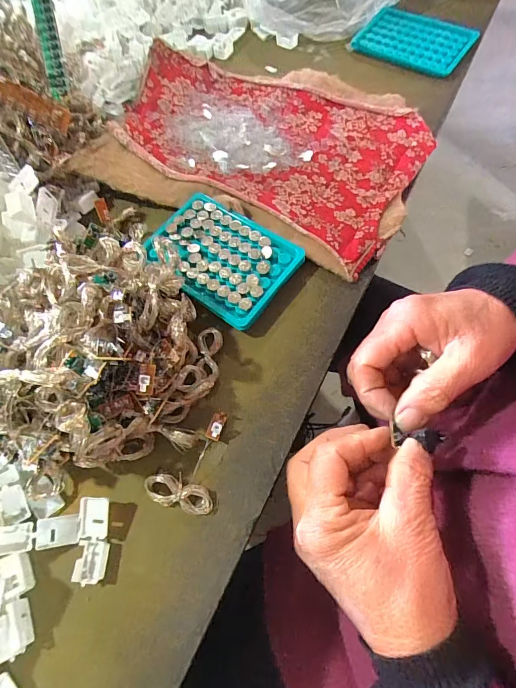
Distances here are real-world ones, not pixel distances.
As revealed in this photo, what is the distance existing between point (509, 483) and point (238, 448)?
0.591ft

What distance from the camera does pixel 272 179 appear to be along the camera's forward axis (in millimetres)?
388

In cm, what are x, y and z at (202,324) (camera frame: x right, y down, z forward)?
(-5.0, -1.8, 33.8)

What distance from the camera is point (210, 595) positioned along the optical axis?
0.252 meters

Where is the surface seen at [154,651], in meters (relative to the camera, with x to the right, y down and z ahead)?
(-0.066, 0.196, 0.240)

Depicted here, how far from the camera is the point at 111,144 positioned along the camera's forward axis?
1.288 feet

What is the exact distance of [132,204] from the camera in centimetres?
39.8

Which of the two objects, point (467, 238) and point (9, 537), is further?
point (467, 238)

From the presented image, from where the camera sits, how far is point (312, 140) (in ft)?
1.332

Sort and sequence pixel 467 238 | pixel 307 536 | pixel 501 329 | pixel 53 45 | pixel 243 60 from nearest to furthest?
pixel 307 536
pixel 501 329
pixel 53 45
pixel 243 60
pixel 467 238

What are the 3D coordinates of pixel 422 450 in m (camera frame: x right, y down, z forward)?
(0.099, 0.065, 0.227)

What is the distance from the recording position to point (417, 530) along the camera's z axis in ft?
0.649

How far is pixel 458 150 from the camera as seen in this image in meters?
1.278

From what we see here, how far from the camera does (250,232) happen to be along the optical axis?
13.67 inches

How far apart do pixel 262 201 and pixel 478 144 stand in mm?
1329

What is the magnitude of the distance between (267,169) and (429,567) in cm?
36.7

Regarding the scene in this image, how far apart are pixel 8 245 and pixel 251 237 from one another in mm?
208

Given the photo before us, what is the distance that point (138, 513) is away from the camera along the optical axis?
0.903 feet

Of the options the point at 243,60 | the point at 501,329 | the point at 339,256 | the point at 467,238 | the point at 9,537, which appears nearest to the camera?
the point at 501,329

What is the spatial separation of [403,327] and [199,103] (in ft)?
1.240

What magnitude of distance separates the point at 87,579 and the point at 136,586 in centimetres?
3.3

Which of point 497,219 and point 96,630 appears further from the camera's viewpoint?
point 497,219
